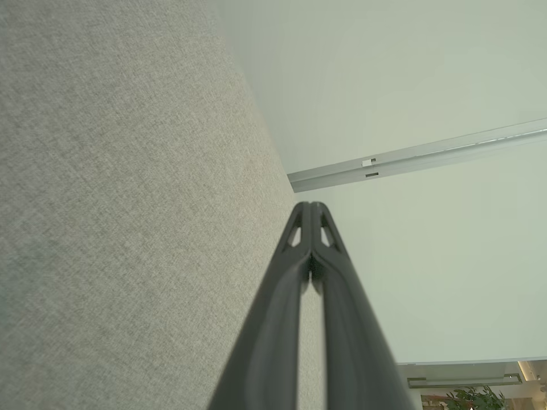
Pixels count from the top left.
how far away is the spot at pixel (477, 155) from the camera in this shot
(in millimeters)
659 mm.
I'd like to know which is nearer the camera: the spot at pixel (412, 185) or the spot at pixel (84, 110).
The spot at pixel (84, 110).
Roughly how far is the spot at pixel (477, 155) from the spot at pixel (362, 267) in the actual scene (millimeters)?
505 mm.
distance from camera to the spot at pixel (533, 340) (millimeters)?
994 mm.
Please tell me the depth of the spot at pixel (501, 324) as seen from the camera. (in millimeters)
987 mm.
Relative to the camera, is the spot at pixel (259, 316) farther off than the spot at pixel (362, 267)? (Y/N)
N.
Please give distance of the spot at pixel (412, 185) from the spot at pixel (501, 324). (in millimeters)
756 mm.
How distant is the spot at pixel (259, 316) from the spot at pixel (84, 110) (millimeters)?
155 mm.
